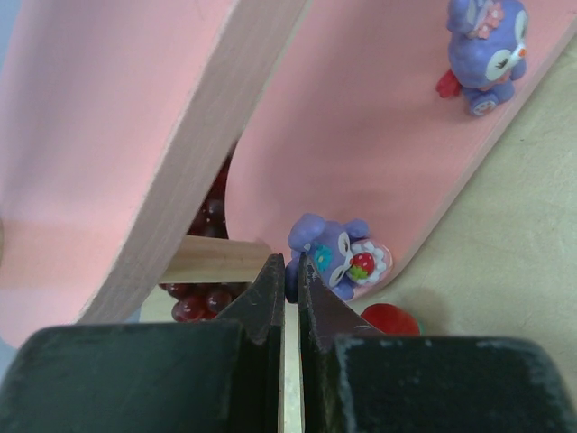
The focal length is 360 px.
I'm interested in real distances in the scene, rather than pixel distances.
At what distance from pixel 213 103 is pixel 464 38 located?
4.97 inches

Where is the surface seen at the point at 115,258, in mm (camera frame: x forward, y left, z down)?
(82, 42, 8)

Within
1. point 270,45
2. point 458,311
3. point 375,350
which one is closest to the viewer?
point 375,350

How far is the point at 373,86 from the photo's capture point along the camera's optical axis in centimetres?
23.5

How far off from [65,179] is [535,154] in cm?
22.5

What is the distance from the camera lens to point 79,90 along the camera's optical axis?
10.8 cm

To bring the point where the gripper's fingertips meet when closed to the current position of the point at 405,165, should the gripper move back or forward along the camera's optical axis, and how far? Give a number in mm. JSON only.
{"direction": "forward", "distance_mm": 65}

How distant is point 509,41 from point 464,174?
71 millimetres

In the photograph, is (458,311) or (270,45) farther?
(458,311)

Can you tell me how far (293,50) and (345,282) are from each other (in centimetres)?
20.1

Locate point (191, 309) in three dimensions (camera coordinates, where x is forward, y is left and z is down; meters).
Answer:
(0.279, 0.082, 0.069)

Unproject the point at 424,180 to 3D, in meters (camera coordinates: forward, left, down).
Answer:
(0.206, -0.075, -0.024)

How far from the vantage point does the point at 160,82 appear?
78mm

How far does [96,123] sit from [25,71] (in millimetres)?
87

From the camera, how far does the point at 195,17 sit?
73 mm

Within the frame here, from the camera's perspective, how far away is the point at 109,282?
0.085 meters

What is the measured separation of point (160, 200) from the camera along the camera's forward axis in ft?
0.262

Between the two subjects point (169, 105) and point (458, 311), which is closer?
point (169, 105)

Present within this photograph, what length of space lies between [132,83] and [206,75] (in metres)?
0.029

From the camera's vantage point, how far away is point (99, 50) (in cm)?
10.2

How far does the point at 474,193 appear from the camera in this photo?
21.4cm

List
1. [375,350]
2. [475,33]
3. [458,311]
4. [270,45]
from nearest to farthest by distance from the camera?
[375,350]
[270,45]
[475,33]
[458,311]

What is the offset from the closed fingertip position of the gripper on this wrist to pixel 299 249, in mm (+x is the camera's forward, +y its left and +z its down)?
(3, -3, -6)

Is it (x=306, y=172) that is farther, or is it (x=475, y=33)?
(x=306, y=172)

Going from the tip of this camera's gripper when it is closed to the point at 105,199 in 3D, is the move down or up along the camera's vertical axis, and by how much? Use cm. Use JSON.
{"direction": "up", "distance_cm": 2.3}

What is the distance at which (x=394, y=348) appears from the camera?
0.107 feet

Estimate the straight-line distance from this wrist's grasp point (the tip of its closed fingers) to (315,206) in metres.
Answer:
0.108
